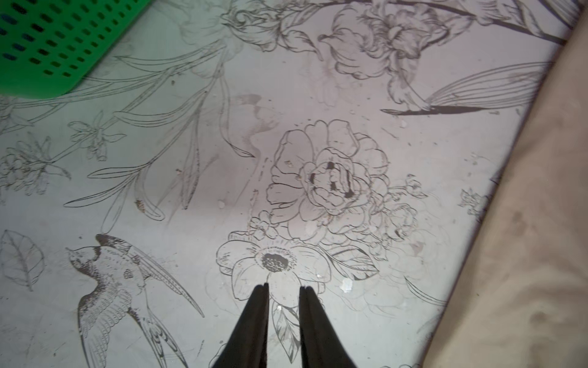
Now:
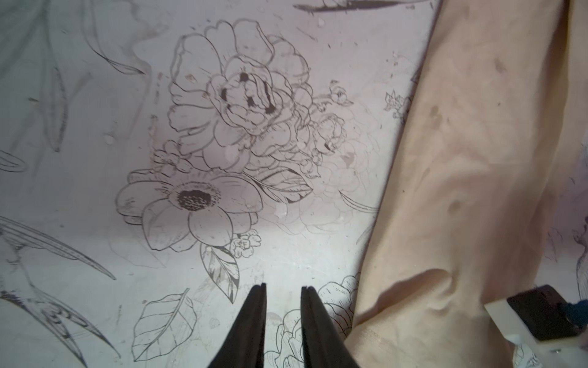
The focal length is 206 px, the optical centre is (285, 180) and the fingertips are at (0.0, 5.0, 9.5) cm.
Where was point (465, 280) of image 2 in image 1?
out of view
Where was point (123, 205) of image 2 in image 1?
[221, 257]
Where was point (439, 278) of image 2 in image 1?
out of view
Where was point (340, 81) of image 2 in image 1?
[416, 175]
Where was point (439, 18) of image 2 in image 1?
[526, 125]
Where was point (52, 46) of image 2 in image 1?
[198, 134]
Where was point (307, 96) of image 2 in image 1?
[384, 186]
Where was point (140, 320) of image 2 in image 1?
[215, 357]
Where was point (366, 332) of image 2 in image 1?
out of view
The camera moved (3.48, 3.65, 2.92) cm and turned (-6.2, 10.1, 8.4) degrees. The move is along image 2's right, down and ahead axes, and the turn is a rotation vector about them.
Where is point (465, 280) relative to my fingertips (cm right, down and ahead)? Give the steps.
Match in image 1: out of view, so can't triangulate
Depth ≈ 20.7 cm
Right of the camera ≈ 18.2 cm
Down from the camera ≈ 9.4 cm
Offset = (right, down, depth) - fingertips = (18.2, 9.4, 20.7) - (0.0, 5.0, 9.5) = (18.2, 4.4, 11.2) cm
Between the fingers? no
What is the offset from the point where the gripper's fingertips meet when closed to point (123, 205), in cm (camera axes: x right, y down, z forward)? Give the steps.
Match in image 1: (221, 257)
Lens distortion: small
Without the rotation = (221, 257) rotated by (6.2, -10.1, -8.4) degrees = (193, 248)
Shift in x = 193 - 123 = 70 px
Pixels from centre = 193 - 285 = -92 px
Depth = (focal length × move right - pixels from centre × move ahead) / shift = (206 × 3.48 - (-92) × 2.92) / 70 = (716.88 - (-268.64)) / 70 = 985.52 / 70 = 14.1 cm
Right of the camera = (x - centre x) × depth / focal length = (123 - 285) × 14.1 / 206 = -11.1 cm
Down from the camera = (y - centre y) × depth / focal length = (205 - 180) × 14.1 / 206 = 1.7 cm
Offset = (right, down, depth) - fingertips = (-11.1, 1.7, 14.1) - (0.0, 5.0, 9.5) = (-11.1, -3.3, 4.6) cm
Between the fingers? no
